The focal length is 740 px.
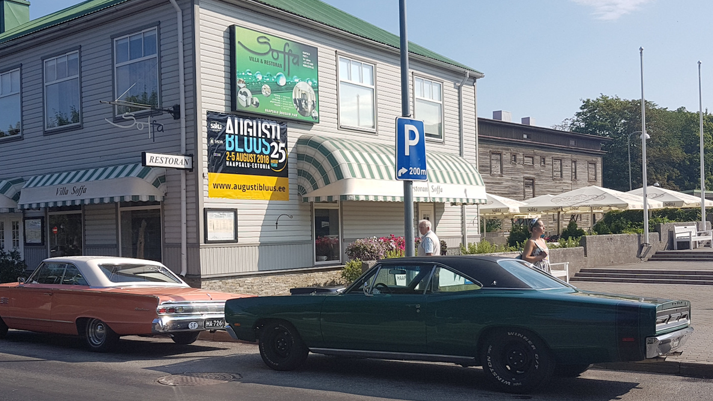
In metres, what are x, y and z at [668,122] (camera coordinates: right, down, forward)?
(31.94, -8.01, 77.27)

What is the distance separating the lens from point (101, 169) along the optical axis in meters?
17.6

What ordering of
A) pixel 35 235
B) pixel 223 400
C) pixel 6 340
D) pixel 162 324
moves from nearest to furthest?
pixel 223 400
pixel 162 324
pixel 6 340
pixel 35 235

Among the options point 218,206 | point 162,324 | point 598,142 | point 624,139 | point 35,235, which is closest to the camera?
point 162,324

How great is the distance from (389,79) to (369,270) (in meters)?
13.8

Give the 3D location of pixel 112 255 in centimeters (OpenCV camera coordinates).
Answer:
(-611, 137, 1844)

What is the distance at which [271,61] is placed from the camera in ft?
59.0

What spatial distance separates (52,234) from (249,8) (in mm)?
8434

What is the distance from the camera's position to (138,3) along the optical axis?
17.2 meters

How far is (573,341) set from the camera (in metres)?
7.46

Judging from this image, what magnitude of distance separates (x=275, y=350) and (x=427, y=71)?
612 inches

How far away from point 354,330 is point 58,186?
11953 millimetres

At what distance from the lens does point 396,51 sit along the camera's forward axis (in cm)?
2222

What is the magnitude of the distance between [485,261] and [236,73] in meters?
10.2

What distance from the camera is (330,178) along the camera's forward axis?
700 inches

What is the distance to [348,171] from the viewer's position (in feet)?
57.9

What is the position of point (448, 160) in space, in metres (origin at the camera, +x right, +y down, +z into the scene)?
(2.73, -1.18, 22.26)

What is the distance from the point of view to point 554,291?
319 inches

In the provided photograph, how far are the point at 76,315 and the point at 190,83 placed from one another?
21.7 ft

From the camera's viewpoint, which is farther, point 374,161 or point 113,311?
point 374,161

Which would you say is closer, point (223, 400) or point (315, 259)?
point (223, 400)

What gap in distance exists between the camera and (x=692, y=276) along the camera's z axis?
20.8 meters

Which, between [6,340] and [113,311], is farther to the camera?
[6,340]
